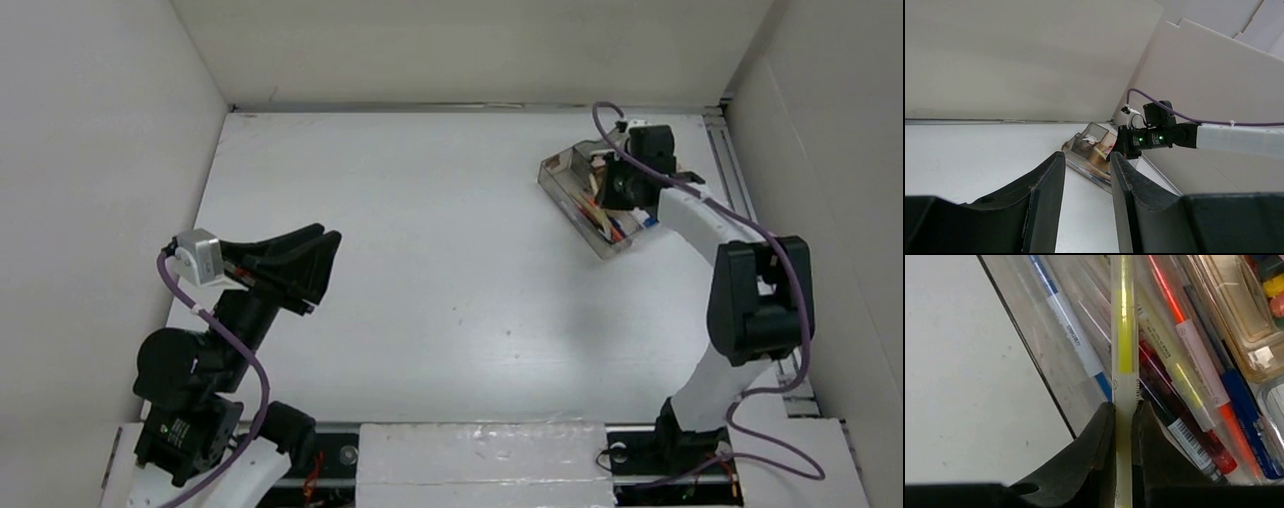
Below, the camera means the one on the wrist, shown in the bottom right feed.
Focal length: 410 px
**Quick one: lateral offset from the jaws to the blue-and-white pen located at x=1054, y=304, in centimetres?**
4.3 centimetres to the left

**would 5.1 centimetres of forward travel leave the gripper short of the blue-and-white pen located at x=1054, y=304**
Yes

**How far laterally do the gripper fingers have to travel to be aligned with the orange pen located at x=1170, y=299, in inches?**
0.8 inches to the right

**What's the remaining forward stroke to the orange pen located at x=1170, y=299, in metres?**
0.076 metres

